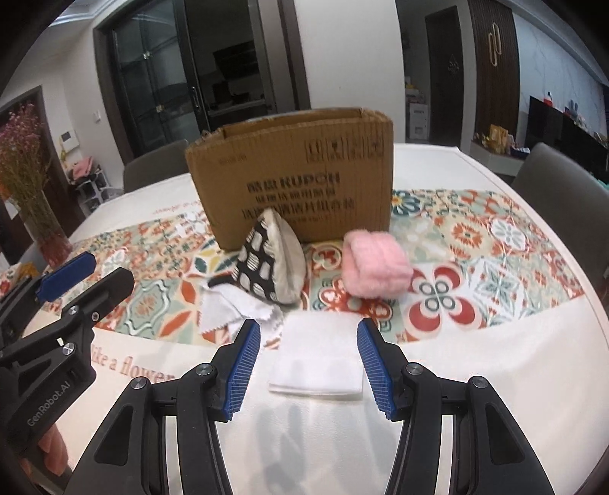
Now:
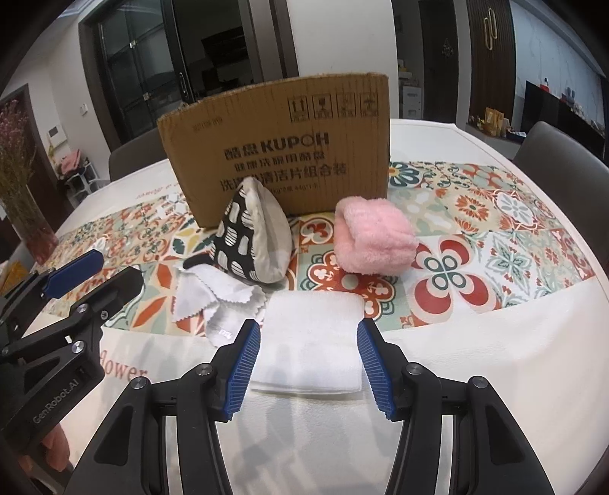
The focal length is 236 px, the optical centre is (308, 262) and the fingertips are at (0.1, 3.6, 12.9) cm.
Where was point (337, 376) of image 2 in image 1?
[343, 384]
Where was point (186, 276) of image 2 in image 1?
[210, 294]
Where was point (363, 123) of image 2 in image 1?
[370, 164]
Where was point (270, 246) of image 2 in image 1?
[287, 271]
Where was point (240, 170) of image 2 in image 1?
[260, 201]
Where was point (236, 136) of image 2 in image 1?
[259, 172]
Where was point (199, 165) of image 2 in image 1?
[223, 196]
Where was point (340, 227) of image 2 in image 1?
[347, 256]
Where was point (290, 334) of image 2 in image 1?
[302, 346]
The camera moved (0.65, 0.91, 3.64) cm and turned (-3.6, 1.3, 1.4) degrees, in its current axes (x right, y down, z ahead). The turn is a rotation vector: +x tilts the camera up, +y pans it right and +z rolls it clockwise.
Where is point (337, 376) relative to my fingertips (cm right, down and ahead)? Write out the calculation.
In image 1: (343, 384)
Lens distortion: too large to triangulate
Depth ≈ 14.4 cm
Right of the camera ≈ 2.0 cm
Down from the camera ≈ 7.6 cm
Offset = (right, down, depth) - fingertips = (2.0, 7.6, 14.4) - (0.1, 3.6, 12.9) = (1.9, 4.0, 1.5) cm
Is that point where the fingertips would close? no
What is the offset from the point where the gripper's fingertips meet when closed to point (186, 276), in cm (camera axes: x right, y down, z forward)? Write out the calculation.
In image 1: (210, 294)
Lens distortion: too large to triangulate
Depth ≈ 22.0 cm
Right of the camera ≈ -12.6 cm
Down from the camera ≈ 1.5 cm
Offset = (right, down, depth) - fingertips = (-12.6, 1.5, 22.0) - (0.1, 3.6, 12.9) = (-12.7, -2.1, 9.1) cm
Is that point where the fingertips would close? no
